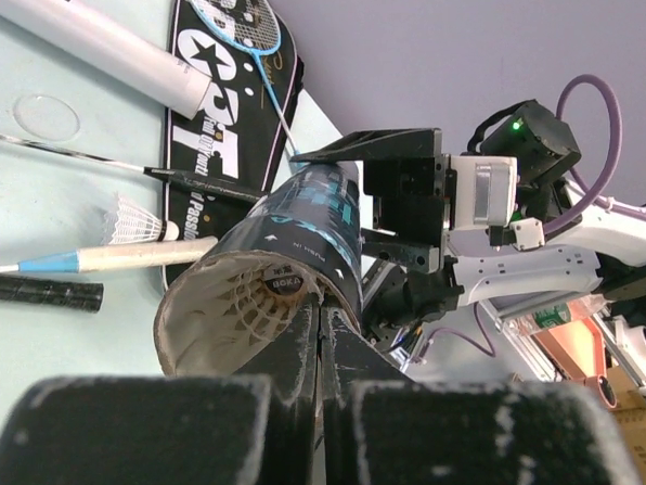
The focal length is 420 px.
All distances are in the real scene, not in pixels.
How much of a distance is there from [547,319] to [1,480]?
103.0cm

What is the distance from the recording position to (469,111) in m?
0.80

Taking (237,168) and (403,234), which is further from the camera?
(237,168)

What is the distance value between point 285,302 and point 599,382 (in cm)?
88.9

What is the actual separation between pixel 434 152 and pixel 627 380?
1.52 metres

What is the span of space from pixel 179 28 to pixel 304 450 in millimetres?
771

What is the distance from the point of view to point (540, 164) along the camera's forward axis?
1.162 ft

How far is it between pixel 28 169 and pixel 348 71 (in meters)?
0.62

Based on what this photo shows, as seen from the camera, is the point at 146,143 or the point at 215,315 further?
the point at 146,143

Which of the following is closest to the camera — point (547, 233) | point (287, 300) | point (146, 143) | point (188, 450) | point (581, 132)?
point (188, 450)

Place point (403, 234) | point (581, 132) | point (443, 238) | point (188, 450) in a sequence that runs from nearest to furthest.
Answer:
point (188, 450)
point (443, 238)
point (403, 234)
point (581, 132)

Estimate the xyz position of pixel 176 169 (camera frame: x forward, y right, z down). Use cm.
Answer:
(56.7, -19.6, -9.7)

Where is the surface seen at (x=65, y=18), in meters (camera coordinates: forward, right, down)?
(0.503, -0.305, -0.264)

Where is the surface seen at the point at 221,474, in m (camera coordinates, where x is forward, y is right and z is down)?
(0.030, -0.007, 0.017)

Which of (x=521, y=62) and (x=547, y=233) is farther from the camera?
(x=521, y=62)

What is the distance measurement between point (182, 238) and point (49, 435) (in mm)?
517

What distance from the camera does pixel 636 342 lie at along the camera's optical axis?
135.6 cm

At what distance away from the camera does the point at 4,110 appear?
18.58 inches

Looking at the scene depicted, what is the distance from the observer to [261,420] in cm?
3.8

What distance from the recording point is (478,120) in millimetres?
797

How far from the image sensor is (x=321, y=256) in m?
0.15

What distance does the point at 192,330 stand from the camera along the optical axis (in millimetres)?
155

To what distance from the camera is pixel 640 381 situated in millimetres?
1309
